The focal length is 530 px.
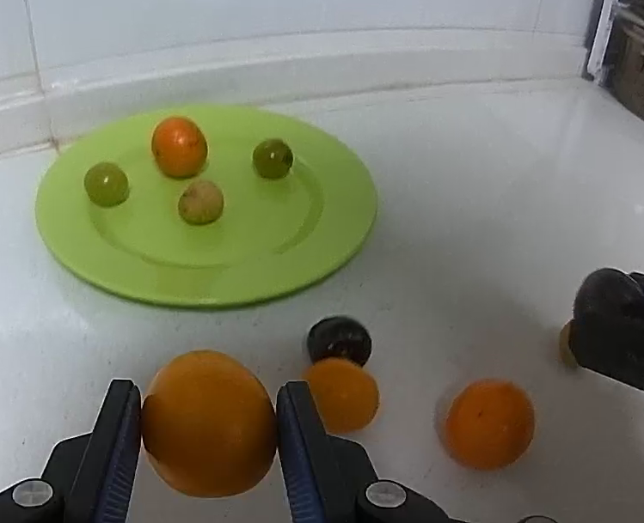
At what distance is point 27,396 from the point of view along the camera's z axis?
0.217m

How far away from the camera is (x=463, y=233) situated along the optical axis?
0.358 meters

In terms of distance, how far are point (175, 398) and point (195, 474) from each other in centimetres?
1.7

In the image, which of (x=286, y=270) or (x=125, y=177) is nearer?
(x=286, y=270)

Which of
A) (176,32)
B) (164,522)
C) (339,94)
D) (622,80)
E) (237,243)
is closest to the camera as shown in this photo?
(164,522)

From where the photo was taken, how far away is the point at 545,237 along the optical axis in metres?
0.369

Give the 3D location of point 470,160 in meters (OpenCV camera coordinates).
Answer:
(0.130, -0.085, 0.438)

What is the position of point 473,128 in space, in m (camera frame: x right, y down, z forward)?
(0.151, -0.126, 0.489)

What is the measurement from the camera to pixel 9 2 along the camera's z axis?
308mm

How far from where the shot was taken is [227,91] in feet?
1.453

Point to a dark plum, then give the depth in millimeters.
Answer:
[339,339], 242 millimeters

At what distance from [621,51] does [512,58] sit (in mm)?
194

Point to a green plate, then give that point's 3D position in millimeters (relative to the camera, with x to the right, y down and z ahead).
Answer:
(300, 237), at (-13, -14, 319)

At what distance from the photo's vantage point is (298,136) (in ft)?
1.287

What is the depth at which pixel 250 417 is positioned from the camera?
0.110 metres

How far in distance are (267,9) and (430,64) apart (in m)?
0.199

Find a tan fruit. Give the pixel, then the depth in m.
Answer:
(200, 202), 0.309 m

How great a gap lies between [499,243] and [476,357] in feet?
0.356

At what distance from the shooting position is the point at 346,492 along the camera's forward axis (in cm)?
8.2

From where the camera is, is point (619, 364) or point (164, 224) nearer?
point (619, 364)
